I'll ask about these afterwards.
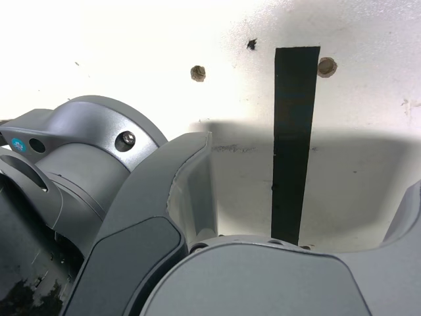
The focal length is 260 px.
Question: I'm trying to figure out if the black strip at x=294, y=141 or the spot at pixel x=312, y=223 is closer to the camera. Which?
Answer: black strip at x=294, y=141

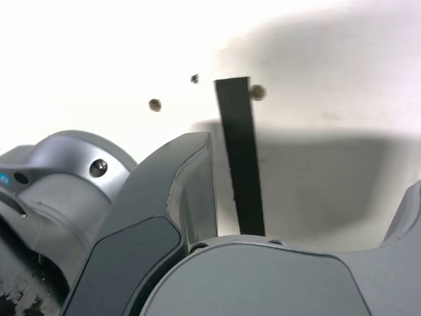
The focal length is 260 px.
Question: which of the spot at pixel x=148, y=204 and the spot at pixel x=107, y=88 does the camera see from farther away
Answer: spot at pixel x=107, y=88

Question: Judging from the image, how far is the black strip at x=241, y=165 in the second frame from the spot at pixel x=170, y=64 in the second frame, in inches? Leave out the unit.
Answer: 3.1

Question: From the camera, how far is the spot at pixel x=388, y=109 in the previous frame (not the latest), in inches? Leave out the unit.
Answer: 4.9

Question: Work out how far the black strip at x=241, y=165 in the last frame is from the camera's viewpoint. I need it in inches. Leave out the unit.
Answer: 6.9

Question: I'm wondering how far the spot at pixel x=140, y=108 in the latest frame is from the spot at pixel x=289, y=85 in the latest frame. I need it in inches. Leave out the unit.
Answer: 3.6

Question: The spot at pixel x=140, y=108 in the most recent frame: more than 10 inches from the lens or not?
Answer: nope

